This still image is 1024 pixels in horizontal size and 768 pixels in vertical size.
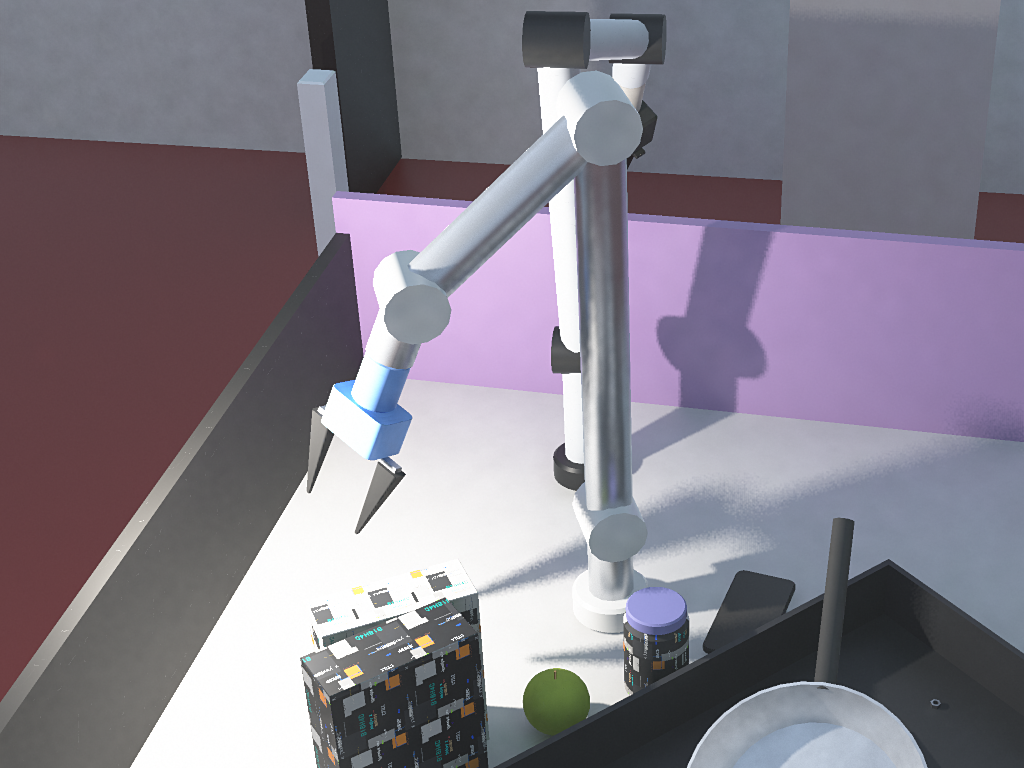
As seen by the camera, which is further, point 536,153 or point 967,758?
point 967,758

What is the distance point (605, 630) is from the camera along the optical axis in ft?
6.39

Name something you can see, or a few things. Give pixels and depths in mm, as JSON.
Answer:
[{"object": "phone", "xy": [748, 607], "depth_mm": 1967}]

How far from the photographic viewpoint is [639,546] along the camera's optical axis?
6.225ft

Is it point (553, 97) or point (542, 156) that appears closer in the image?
point (542, 156)

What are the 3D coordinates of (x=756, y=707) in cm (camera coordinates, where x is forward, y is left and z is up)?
(168.3, -24.1, -31.9)

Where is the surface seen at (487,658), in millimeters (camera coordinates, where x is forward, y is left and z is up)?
(1928, 28, -310)

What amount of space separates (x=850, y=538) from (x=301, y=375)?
0.80 metres

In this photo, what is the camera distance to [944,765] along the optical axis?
1.75 meters

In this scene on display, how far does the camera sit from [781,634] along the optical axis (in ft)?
6.09

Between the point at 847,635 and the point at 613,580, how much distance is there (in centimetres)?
27.1

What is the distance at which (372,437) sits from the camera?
5.711ft

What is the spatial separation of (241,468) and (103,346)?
1.96 metres

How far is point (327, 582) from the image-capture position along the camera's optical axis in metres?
2.05

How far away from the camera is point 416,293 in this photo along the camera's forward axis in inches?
65.80

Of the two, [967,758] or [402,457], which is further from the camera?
[402,457]

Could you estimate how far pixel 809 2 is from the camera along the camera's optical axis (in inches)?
145.93

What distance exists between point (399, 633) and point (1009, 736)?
0.66 m
